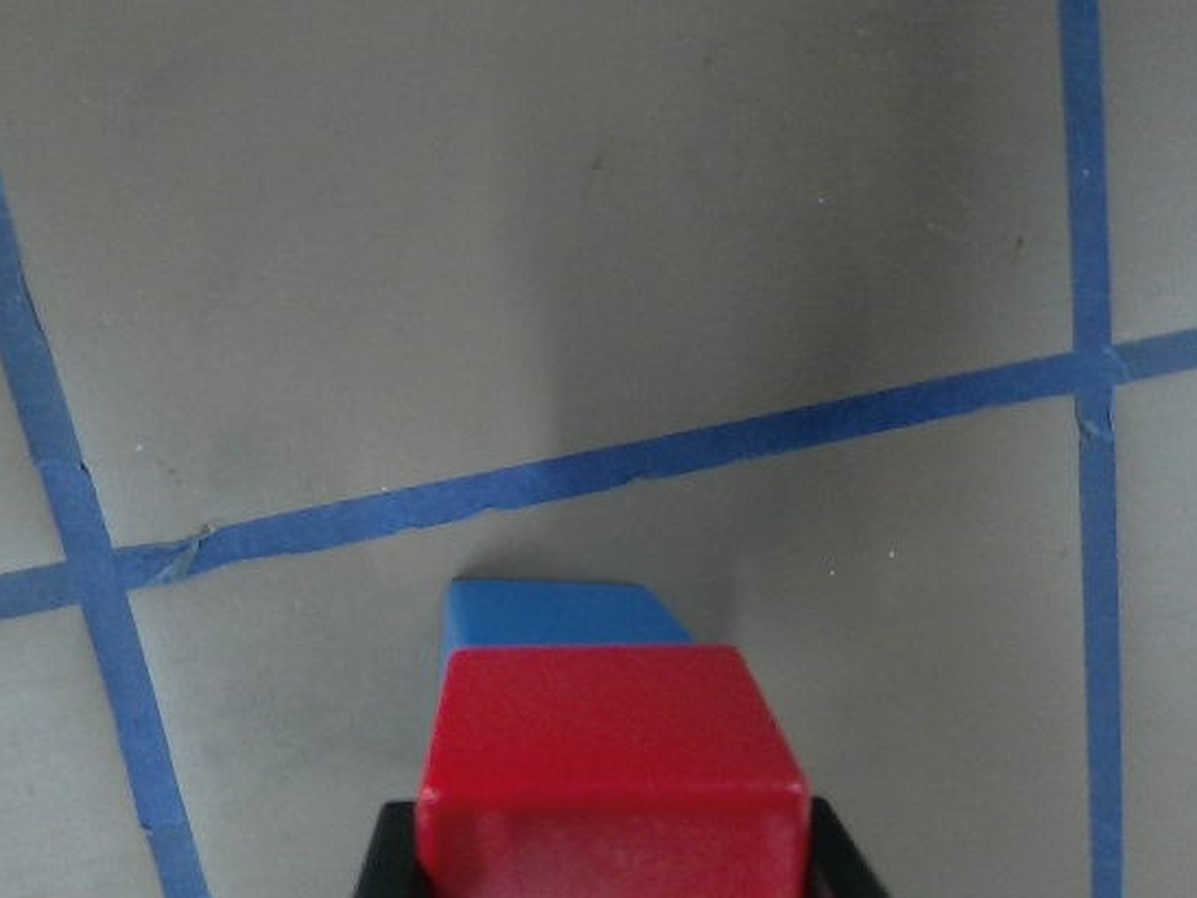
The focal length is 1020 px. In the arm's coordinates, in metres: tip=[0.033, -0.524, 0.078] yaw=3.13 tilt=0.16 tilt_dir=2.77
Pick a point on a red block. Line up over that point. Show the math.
Red block: at (612, 813)
Spot straight below the gripper: (601, 853)
Offset right in the image ≈ -0.004 m
Offset up in the image ≈ 0.019 m
Image right, in the arm's axes = (cos(yaw), sin(yaw)) = (cos(3.13), sin(3.13)) = (-1.000, 0.012)
Image up, in the arm's axes = (-sin(yaw), cos(yaw)) = (-0.012, -1.000)
Move = offset right × image right + offset up × image up = -0.004 × (-1.000, 0.012) + 0.019 × (-0.012, -1.000) = (0.004, -0.019) m
Goal = tip + move = (0.033, -0.524) + (0.004, -0.019) = (0.037, -0.543) m
Distance to move = √(0.004² + (-0.019)²) = 0.019 m
Lined up before moving (within 0.02 m)? 0.019 < 0.02, so yes
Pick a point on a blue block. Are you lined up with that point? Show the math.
Blue block: at (490, 612)
Spot straight below the gripper: (601, 853)
Offset right in the image ≈ -0.010 m
Offset up in the image ≈ 0.022 m
Image right, in the arm's axes = (cos(yaw), sin(yaw)) = (cos(3.13), sin(3.13)) = (-1.000, 0.012)
Image up, in the arm's axes = (-sin(yaw), cos(yaw)) = (-0.012, -1.000)
Move = offset right × image right + offset up × image up = -0.010 × (-1.000, 0.012) + 0.022 × (-0.012, -1.000) = (0.010, -0.022) m
Goal = tip + move = (0.033, -0.524) + (0.010, -0.022) = (0.043, -0.546) m
Distance to move = √(0.010² + (-0.022)²) = 0.024 m
Lined up (within 0.02 m)? 0.024 ≥ 0.02, so no
